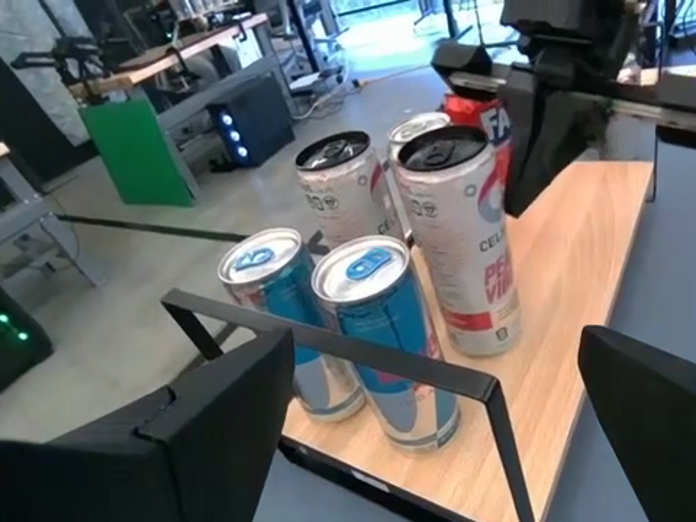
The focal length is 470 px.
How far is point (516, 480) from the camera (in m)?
0.195
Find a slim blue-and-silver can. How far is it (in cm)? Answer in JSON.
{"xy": [264, 268], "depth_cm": 26.4}
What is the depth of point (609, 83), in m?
0.277
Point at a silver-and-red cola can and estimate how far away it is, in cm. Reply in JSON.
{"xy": [451, 183], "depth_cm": 26.0}
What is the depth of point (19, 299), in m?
2.614
